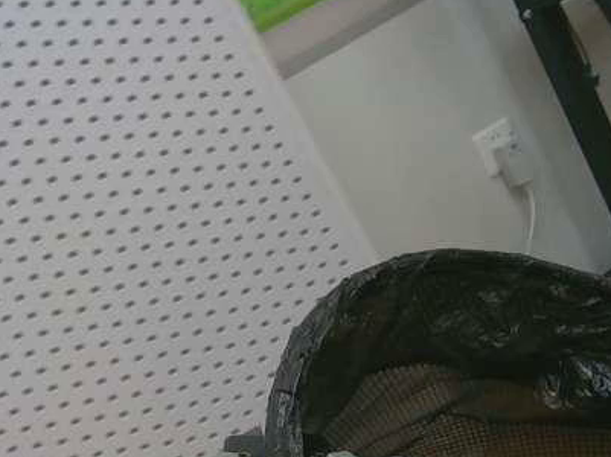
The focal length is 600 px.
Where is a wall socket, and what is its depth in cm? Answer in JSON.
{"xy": [495, 136], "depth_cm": 109.0}
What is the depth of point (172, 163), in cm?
47.0
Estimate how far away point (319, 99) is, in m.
1.027
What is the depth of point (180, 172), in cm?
47.1
